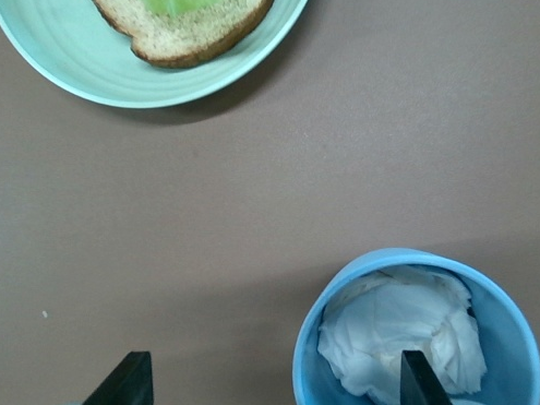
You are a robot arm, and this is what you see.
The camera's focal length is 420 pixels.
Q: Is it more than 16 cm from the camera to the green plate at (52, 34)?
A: yes
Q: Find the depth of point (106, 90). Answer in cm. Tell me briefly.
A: Approximately 24.9 cm.
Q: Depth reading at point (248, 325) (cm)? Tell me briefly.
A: Looks like 25.0 cm.
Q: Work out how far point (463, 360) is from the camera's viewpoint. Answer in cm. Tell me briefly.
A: About 17.0 cm from the camera.
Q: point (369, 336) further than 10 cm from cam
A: yes
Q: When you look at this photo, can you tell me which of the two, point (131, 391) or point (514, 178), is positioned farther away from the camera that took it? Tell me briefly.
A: Looks like point (514, 178).
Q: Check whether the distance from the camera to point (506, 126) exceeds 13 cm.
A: yes
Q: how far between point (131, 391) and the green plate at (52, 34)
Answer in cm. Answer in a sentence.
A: The distance is about 21.9 cm.
